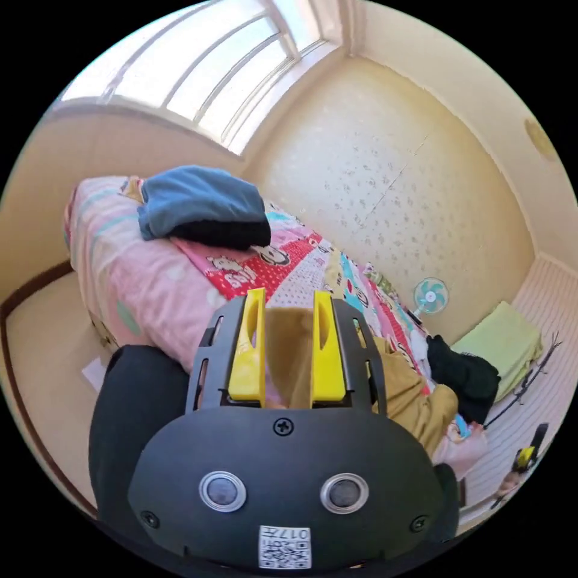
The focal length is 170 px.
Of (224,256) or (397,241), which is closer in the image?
(224,256)

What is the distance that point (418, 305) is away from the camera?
5.185 feet

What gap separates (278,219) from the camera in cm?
133.9

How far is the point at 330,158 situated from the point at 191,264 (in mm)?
1971

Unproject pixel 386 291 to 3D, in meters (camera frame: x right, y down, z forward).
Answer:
(0.978, -0.041, 1.602)

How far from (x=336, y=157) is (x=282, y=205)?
857 mm

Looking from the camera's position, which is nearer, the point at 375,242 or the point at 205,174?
the point at 205,174

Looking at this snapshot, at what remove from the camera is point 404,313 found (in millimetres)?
1463

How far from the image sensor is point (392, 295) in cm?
159.0

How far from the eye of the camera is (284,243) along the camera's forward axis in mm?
908

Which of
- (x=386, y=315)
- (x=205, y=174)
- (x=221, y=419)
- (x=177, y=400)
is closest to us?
(x=221, y=419)

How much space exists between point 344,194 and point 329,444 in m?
2.032

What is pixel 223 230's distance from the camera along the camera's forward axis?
0.432 m

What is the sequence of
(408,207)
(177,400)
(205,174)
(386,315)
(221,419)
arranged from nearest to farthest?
1. (221,419)
2. (177,400)
3. (205,174)
4. (386,315)
5. (408,207)

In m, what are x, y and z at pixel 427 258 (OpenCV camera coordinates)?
(1.547, -0.417, 1.550)

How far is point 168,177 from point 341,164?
6.007ft

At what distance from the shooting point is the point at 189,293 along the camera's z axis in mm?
289

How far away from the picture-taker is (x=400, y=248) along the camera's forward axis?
1629 millimetres

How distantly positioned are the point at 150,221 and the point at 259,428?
0.467 metres

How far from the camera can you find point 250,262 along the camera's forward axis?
52.5 centimetres

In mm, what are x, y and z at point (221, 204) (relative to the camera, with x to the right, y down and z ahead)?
(-182, -234, 381)

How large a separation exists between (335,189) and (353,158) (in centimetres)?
43.5
